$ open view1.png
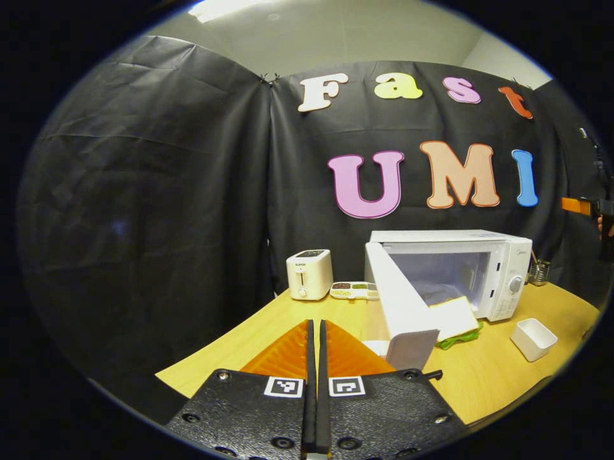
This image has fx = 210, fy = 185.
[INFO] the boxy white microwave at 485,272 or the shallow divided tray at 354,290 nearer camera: The boxy white microwave
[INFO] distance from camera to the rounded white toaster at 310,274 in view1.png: 62.5 cm
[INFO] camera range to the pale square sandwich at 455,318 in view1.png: 29.0 cm
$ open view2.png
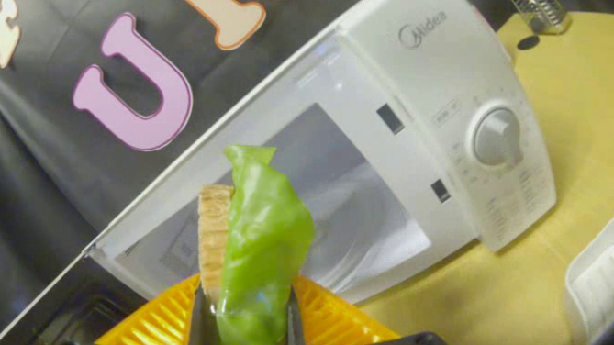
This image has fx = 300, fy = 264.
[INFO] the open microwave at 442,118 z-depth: 15.9 cm
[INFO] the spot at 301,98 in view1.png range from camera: 86.6 cm
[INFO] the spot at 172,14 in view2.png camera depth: 45.0 cm
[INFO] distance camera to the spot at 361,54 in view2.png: 14.7 cm
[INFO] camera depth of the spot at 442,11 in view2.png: 12.8 cm
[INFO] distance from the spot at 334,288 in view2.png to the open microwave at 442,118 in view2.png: 20.6 cm
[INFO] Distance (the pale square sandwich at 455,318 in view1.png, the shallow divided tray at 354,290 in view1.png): 39.8 cm
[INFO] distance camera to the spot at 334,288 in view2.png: 27.6 cm
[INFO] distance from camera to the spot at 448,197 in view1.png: 61.0 cm
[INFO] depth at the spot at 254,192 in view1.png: 84.0 cm
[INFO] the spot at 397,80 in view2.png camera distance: 14.9 cm
